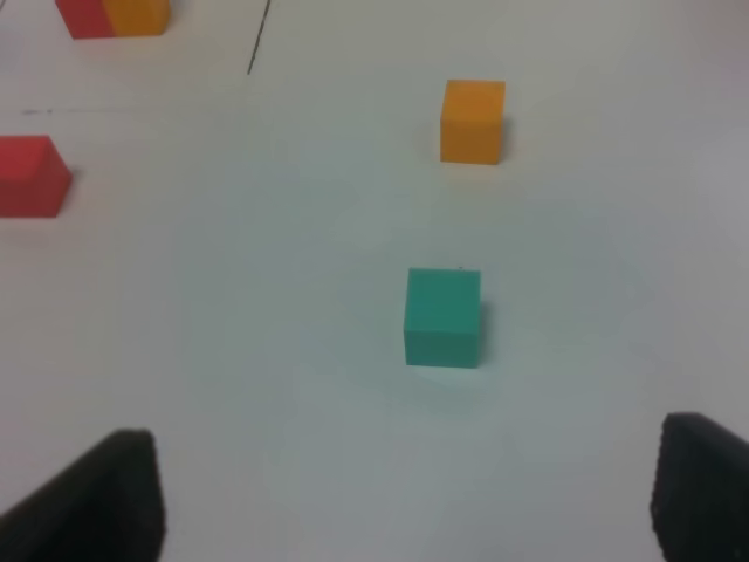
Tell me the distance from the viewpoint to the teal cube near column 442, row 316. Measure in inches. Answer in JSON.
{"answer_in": 15.2}
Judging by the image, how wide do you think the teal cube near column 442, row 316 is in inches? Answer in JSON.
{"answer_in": 1.6}
